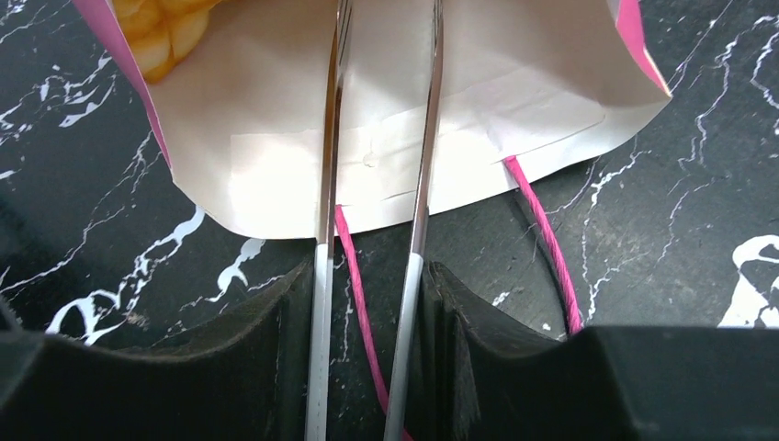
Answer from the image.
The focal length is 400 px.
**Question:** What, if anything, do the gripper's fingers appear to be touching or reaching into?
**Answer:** The gripper's fingers extend into the opening of a paper bag with a pale interior and pink edges.

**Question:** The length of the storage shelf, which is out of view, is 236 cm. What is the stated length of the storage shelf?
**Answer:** 236 cm

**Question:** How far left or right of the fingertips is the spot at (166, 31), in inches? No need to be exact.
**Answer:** 3 inches left

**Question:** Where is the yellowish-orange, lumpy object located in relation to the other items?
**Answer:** It is at the upper left, next to the pale inner side of the paper bag.

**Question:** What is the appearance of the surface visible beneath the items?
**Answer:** The surface is black with white, marble-like veining.

